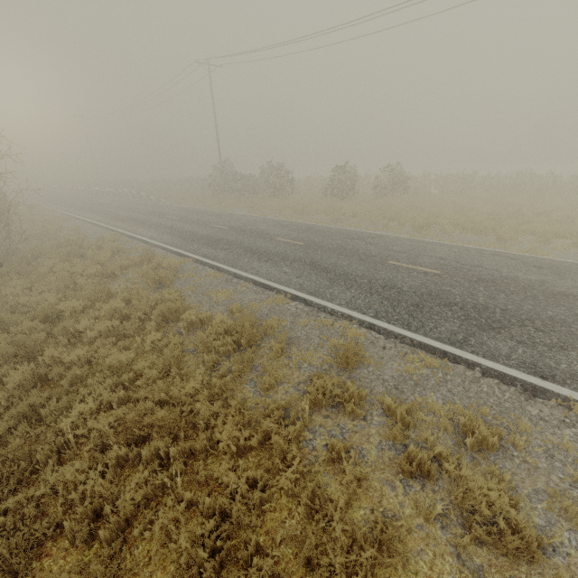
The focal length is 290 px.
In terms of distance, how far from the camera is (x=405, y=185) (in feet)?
73.8

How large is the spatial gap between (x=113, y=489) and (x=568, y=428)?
689cm

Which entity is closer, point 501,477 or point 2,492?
point 501,477

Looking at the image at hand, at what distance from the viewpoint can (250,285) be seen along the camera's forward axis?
32.5 feet

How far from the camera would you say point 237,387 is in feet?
19.1

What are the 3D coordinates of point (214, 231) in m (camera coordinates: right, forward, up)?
(-4.22, 16.38, 3.25)

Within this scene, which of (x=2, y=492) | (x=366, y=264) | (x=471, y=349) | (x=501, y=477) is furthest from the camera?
(x=366, y=264)

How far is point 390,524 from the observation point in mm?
3615

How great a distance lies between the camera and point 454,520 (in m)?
3.53

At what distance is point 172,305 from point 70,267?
7.78 meters

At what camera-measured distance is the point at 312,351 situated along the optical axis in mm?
6496

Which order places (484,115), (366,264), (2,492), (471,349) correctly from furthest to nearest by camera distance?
(484,115) → (366,264) → (471,349) → (2,492)

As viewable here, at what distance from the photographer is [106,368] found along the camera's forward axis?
633 cm

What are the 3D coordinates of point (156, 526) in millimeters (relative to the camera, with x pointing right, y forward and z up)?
(-1548, 3381, -2784)

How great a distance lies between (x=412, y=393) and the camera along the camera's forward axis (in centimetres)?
535

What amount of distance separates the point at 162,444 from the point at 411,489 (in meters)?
3.72

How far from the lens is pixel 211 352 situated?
21.2 ft

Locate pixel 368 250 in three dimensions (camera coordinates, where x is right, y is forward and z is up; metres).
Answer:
(3.24, 11.70, 1.55)

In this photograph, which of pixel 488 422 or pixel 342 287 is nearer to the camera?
pixel 488 422

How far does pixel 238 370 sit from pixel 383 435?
307 cm

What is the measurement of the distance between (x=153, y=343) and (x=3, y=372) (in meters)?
3.27

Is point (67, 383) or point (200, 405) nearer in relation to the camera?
point (200, 405)

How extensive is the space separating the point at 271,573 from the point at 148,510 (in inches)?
76.8
